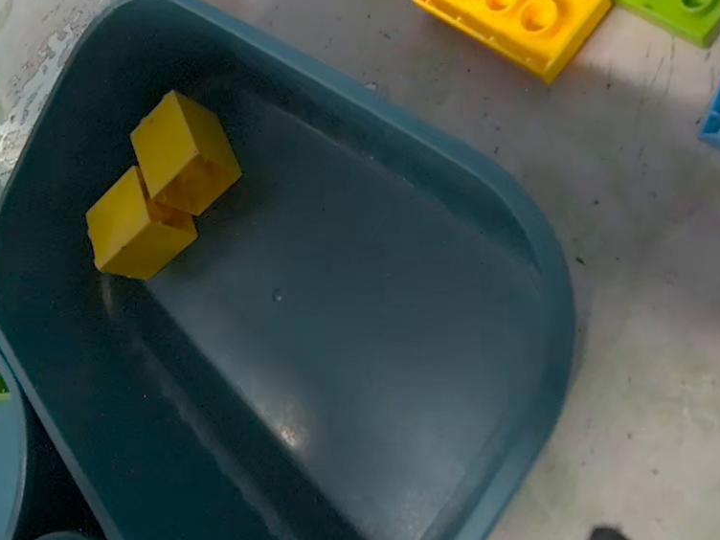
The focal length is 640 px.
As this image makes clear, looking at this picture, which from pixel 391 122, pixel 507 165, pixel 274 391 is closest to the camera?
pixel 391 122

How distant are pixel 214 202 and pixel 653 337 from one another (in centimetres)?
18.4

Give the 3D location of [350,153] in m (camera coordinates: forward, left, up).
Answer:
(0.269, 0.006, 0.046)

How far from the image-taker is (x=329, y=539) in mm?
250

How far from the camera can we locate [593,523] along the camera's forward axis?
21.8 centimetres

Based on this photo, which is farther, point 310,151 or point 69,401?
point 310,151

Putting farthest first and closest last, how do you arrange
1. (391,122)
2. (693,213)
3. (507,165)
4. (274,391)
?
(274,391) > (507,165) > (693,213) > (391,122)

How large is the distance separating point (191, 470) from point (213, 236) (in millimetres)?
97

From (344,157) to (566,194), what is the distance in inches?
3.41

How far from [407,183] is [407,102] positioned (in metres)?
0.034

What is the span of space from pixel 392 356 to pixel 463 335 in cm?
2.8

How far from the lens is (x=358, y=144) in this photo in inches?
10.34

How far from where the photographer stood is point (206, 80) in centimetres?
30.5

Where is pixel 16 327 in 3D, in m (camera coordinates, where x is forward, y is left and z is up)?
(0.271, 0.154, -0.025)

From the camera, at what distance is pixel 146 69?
0.953 ft

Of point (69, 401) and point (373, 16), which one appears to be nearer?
point (69, 401)

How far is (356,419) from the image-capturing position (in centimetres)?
25.3

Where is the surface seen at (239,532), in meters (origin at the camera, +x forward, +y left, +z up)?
(0.247, 0.047, -0.090)

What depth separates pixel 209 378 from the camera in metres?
0.287

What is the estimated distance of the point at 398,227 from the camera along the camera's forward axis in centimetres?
25.5

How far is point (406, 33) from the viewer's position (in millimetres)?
269

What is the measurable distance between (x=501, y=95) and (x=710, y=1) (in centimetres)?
6.7

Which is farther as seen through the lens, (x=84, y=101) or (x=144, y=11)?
(x=84, y=101)
